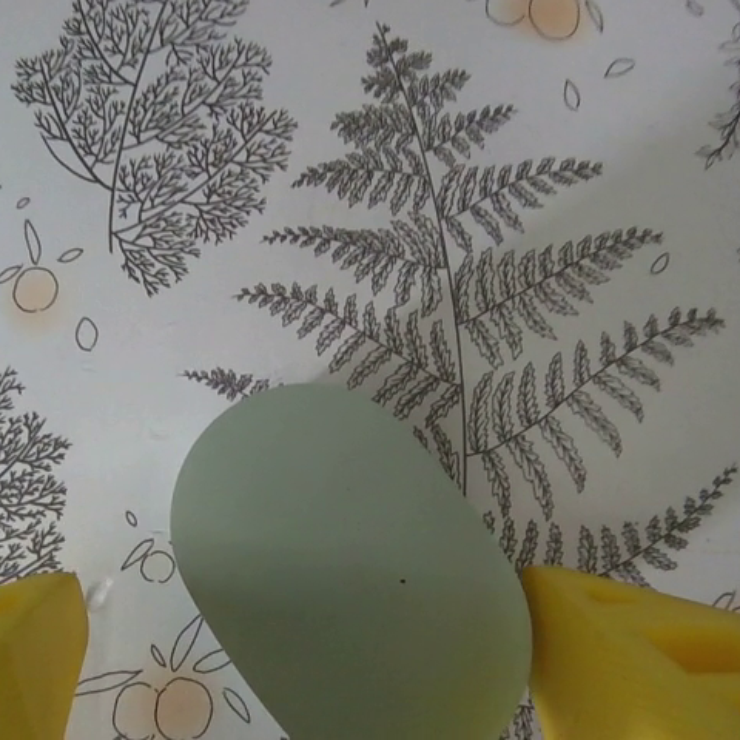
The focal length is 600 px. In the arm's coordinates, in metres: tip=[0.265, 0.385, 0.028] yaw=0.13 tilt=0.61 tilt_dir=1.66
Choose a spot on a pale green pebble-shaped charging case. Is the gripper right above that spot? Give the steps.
Pale green pebble-shaped charging case: pixel (350, 578)
Where the gripper would land: (300, 598)
Gap right in the picture ~ 0.007 m
Gap up in the picture ~ 0.005 m
Picture right, in the arm's axes = (cos(yaw), sin(yaw)) = (cos(0.13), sin(0.13)) = (0.992, 0.130)
Picture up, in the arm's axes = (-sin(yaw), cos(yaw)) = (-0.130, 0.992)
Move = gap right * picture right + gap up * picture up = 0.007 * (0.992, 0.130) + 0.005 * (-0.130, 0.992) = (0.006, 0.006) m
Goal = tip + move = (0.265, 0.385) + (0.006, 0.006) = (0.271, 0.391) m
Length of the move = sqrt(0.006**2 + 0.006**2) = 0.008 m
Lined up (within 0.02 m)? 0.008 < 0.02, so yes
